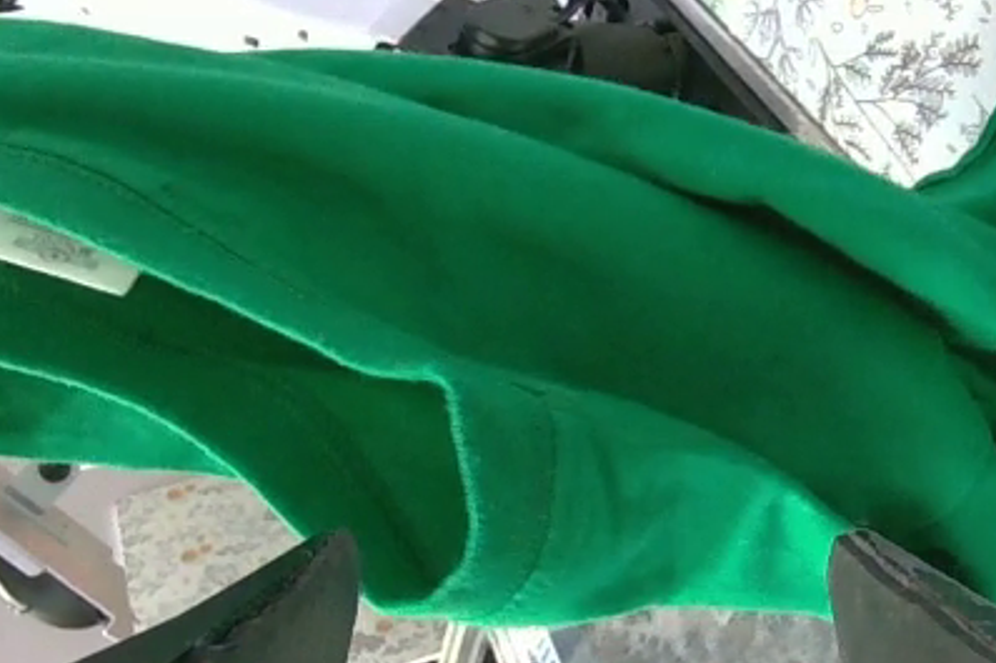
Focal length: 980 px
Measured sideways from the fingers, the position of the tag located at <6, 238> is 112 mm left.
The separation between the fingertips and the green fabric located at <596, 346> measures 76 mm.
